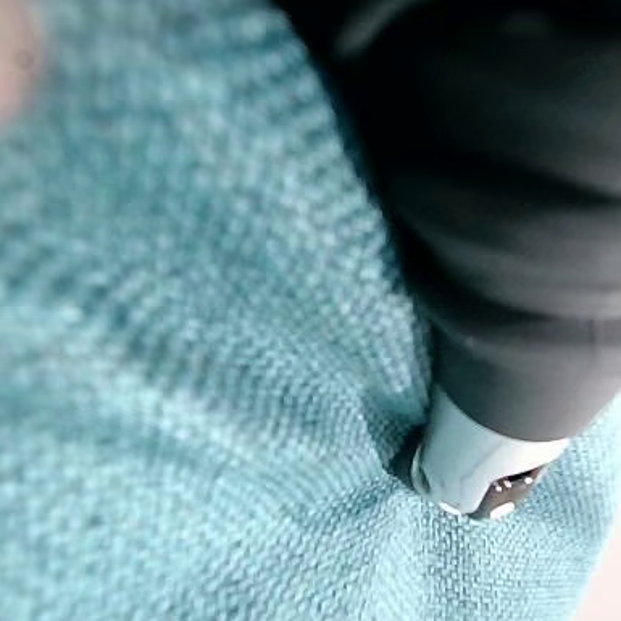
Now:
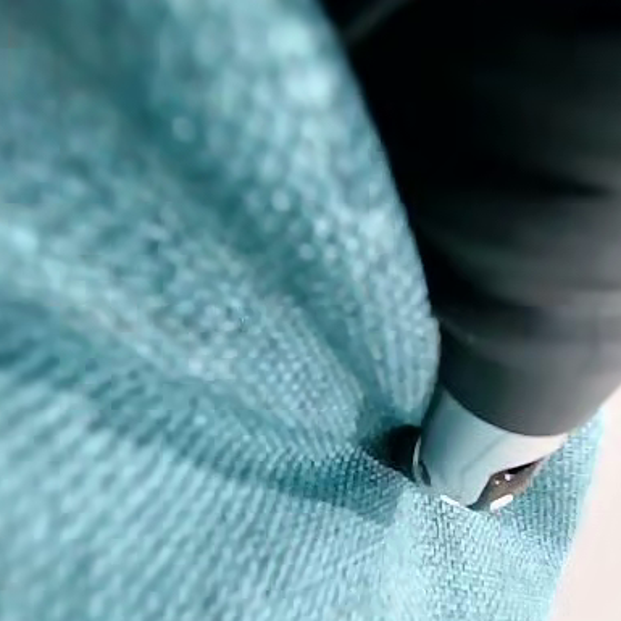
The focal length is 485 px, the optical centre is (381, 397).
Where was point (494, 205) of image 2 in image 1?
on the gripper
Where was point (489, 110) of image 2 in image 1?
on the gripper
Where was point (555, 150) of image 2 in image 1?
on the gripper
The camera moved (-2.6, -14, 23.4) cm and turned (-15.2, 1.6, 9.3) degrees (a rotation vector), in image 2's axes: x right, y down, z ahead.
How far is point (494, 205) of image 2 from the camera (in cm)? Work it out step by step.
Match in image 1: it moves with the camera, so can't triangulate
Depth by eye ≈ 8.0 cm
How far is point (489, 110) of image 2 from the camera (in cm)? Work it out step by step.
Match in image 1: it moves with the camera, so can't triangulate
Depth by eye ≈ 4.8 cm
